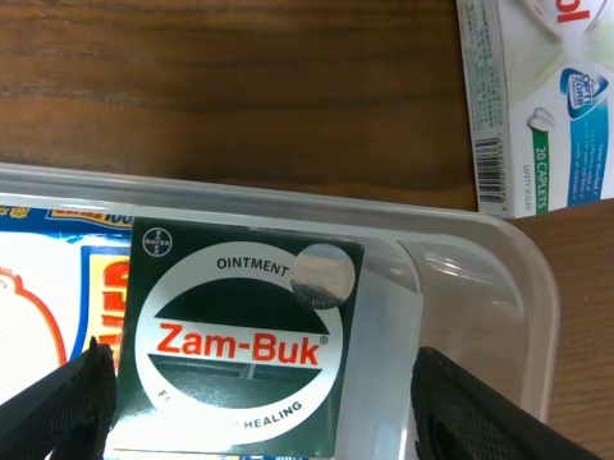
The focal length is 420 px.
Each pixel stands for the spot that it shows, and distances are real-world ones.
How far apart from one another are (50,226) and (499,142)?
16.3 cm

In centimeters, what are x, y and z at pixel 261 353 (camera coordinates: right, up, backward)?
(-1.3, -3.5, -11.7)

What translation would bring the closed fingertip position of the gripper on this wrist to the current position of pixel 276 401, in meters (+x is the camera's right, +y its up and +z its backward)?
(0.001, -0.015, -0.025)

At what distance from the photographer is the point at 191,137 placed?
0.509 ft

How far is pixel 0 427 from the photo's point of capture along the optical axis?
5.5 centimetres

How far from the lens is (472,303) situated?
19.1 cm

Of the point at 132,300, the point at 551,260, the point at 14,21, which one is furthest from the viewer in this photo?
the point at 551,260

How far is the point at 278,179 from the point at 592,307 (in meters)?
0.159

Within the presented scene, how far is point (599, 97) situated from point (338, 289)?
12.1 centimetres

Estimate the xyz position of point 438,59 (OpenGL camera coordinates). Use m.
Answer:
(0.053, 0.070, -0.176)

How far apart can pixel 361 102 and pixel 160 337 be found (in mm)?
118

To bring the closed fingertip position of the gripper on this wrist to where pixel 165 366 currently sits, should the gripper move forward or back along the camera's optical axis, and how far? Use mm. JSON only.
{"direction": "forward", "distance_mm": 19}

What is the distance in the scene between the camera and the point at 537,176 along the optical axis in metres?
0.160

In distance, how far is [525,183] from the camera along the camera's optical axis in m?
0.160

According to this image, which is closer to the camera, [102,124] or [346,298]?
[346,298]

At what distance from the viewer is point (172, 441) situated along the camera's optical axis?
0.118m

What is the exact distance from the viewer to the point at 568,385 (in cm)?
20.7

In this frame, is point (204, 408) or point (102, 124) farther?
point (102, 124)

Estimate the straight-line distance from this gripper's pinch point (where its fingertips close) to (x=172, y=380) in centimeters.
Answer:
3.5

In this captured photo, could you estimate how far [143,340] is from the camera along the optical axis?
0.367ft

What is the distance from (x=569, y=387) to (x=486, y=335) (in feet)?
0.168

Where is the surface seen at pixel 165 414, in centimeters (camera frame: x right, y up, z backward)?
(-4.1, -5.3, -11.6)

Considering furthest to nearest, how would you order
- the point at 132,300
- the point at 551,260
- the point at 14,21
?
the point at 551,260 > the point at 14,21 > the point at 132,300

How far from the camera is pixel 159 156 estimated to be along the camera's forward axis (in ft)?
0.502

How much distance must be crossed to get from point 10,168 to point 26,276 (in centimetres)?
4.4

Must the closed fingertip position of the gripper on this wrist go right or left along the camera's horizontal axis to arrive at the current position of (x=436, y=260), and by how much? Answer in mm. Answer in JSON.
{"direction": "right", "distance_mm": 65}

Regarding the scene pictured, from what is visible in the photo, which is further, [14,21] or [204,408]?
[14,21]
